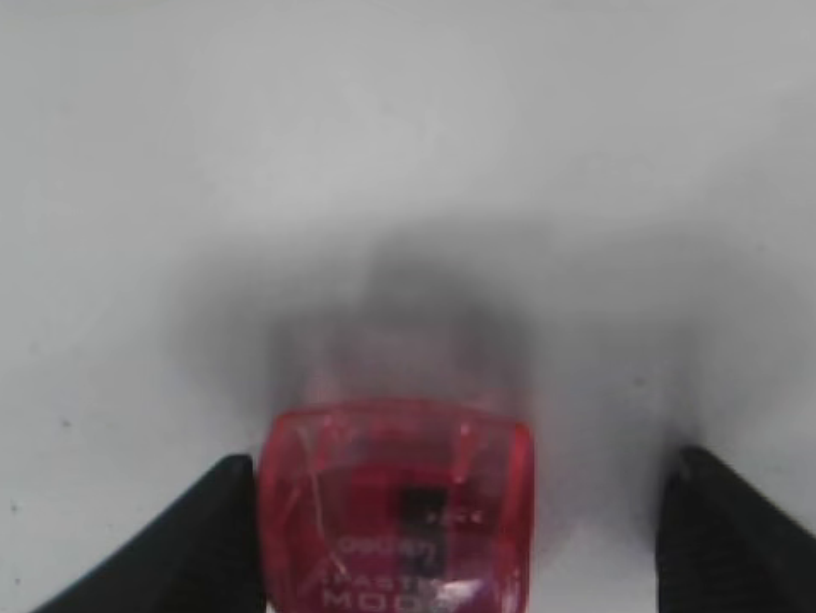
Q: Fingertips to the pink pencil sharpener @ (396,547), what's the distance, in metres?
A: 0.017 m
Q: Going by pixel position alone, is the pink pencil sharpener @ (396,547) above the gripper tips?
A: no
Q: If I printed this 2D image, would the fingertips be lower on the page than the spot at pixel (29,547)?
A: no
